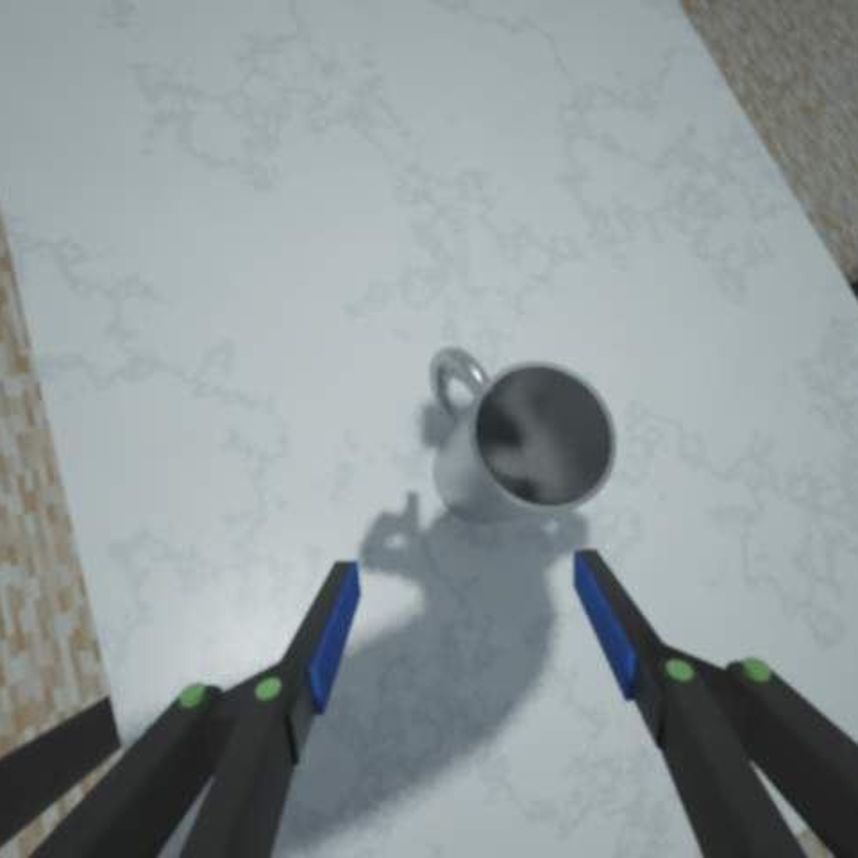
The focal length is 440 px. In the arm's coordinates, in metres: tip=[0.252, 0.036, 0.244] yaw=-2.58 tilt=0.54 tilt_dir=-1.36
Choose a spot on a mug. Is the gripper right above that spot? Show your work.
Mug: pixel (521, 440)
Going straight down, the gripper lands at: (413, 558)
Offset right in the picture ≈ 0.077 m
Offset up in the picture ≈ 0.077 m
Picture right, in the arm's axes = (cos(yaw), sin(yaw)) = (cos(-2.58), sin(-2.58)) = (-0.846, -0.533)
Picture up, in the arm's axes = (-sin(yaw), cos(yaw)) = (0.533, -0.846)
Move = offset right * picture right + offset up * picture up = 0.077 * (-0.846, -0.533) + 0.077 * (0.533, -0.846) = (-0.024, -0.106) m
Target = tip + move = (0.252, 0.036) + (-0.024, -0.106) = (0.228, -0.070) m
Distance to move = sqrt((-0.024)^2 + (-0.106)^2) = 0.109 m
Lined up (within 0.02 m)? 0.109 >= 0.02, so no
